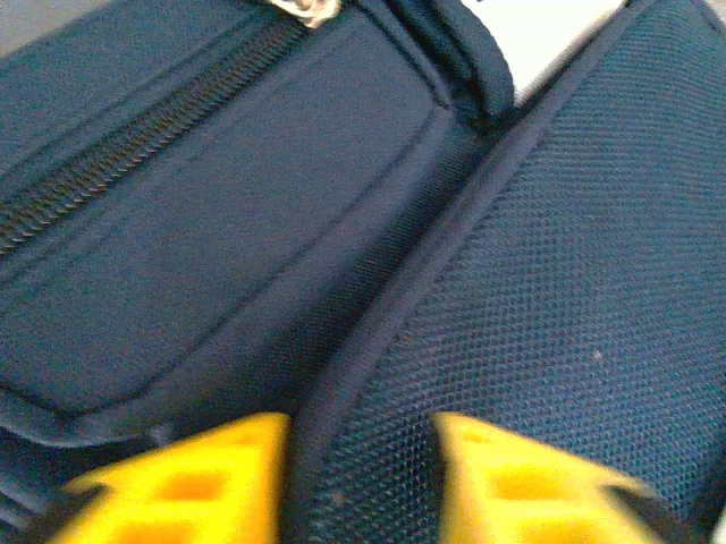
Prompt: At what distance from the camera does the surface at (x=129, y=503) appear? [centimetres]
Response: roughly 6.2 cm

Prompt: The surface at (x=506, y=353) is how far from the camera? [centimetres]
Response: roughly 9.6 cm

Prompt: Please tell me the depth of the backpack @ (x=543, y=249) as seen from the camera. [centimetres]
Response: roughly 10.5 cm

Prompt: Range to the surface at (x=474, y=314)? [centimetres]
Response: roughly 9.5 cm

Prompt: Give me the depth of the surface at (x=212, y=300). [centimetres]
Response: roughly 10.1 cm

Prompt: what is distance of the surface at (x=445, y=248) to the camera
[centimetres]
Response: roughly 9.6 cm

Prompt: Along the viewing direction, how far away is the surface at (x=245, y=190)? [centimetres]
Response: roughly 11.1 cm

